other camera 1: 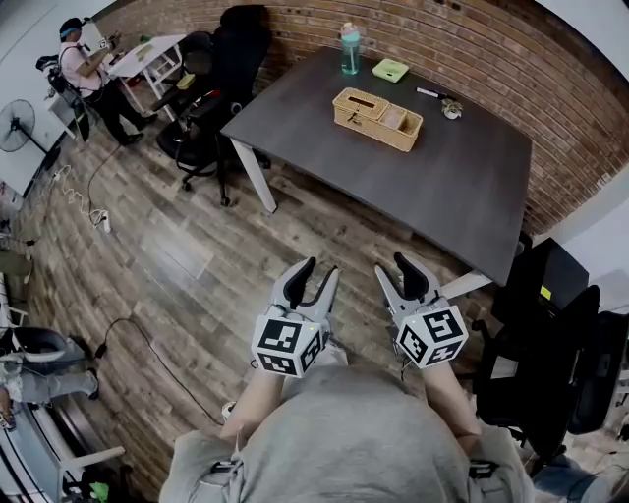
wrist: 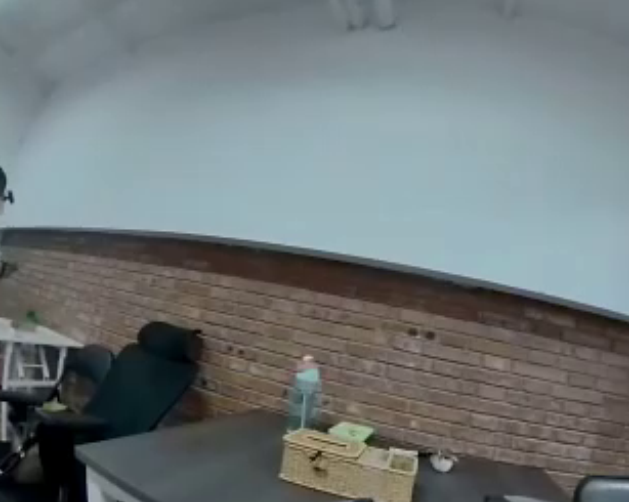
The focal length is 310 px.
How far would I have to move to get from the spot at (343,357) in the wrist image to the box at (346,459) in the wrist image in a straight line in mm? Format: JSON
{"result_mm": 651}

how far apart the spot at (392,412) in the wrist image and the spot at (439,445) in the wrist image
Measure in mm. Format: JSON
{"result_mm": 231}

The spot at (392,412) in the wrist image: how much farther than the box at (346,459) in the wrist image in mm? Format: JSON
{"result_mm": 489}

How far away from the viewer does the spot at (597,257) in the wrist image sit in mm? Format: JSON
{"result_mm": 853}

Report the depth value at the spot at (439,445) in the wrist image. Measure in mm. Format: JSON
{"result_mm": 942}

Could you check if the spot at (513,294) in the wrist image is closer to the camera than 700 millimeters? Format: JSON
{"result": false}

